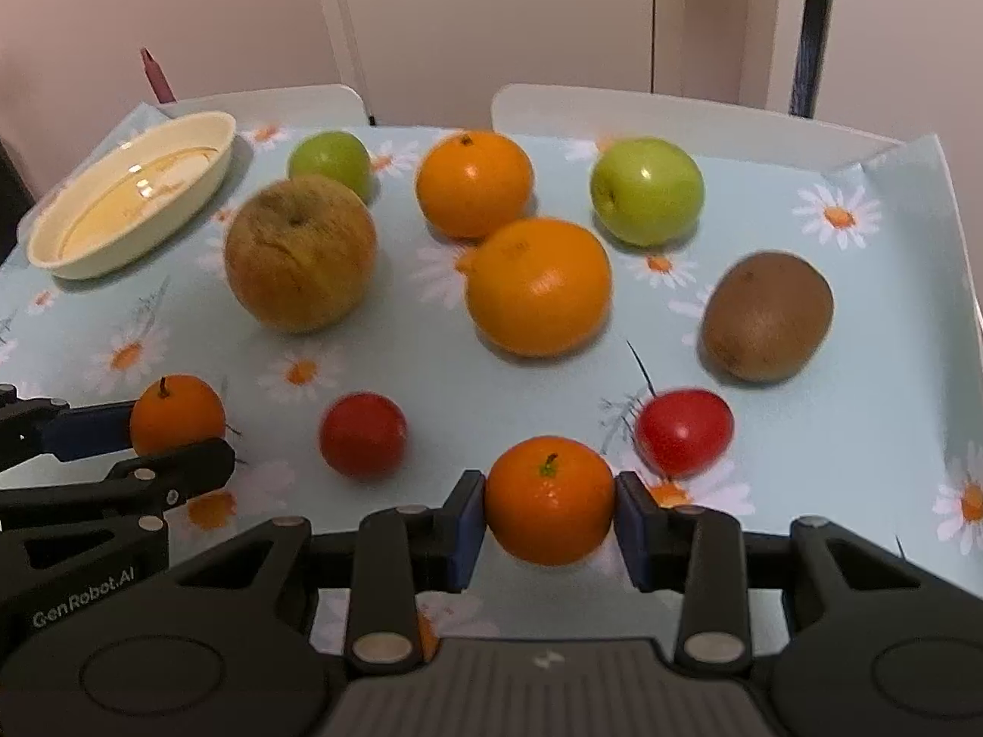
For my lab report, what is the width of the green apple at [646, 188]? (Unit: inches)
Close to 2.1 inches.
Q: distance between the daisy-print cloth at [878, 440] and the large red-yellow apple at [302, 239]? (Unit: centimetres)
I get 24.5 centimetres.
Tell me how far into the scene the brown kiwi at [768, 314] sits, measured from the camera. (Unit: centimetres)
It's roughly 19.8 centimetres from the lens.
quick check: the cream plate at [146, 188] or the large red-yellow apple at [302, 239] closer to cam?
Looks like the large red-yellow apple.
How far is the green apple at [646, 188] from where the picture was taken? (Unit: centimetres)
Estimated at 24.5 centimetres.
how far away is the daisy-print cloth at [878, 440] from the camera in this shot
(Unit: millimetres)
192 millimetres.
